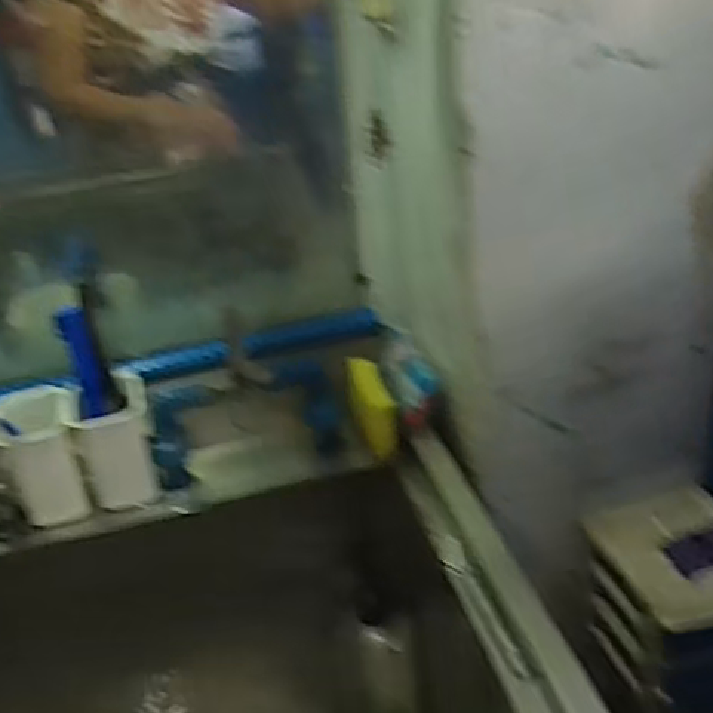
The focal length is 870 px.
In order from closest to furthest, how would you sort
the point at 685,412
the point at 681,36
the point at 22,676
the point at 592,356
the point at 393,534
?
the point at 681,36 < the point at 592,356 < the point at 685,412 < the point at 393,534 < the point at 22,676

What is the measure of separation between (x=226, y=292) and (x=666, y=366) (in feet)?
1.594

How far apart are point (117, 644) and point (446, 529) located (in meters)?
0.637

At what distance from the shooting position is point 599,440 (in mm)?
880

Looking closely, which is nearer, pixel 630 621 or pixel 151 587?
pixel 630 621

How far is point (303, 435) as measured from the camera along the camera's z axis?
3.172 ft

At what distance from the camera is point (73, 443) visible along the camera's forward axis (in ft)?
2.817

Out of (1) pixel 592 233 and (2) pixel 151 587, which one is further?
(2) pixel 151 587

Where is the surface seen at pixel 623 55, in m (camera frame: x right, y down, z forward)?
(0.208, -0.234, 0.693)

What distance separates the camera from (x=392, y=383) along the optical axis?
95.7 centimetres

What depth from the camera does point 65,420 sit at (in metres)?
0.878

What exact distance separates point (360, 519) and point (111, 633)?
45.5cm

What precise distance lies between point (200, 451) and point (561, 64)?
0.528 meters

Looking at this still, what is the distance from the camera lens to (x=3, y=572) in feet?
3.425

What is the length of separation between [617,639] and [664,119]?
513 millimetres

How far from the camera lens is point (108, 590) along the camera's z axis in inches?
46.53

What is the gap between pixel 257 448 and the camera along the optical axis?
3.161 feet

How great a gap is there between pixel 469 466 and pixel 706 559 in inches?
9.59

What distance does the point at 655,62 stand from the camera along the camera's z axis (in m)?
0.704

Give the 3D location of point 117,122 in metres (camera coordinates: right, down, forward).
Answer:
(-0.460, -0.451, 1.686)

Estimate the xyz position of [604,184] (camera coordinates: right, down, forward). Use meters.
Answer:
(0.207, -0.143, 0.740)

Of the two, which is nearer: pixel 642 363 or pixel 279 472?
pixel 642 363

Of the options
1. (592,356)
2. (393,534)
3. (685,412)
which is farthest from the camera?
(393,534)
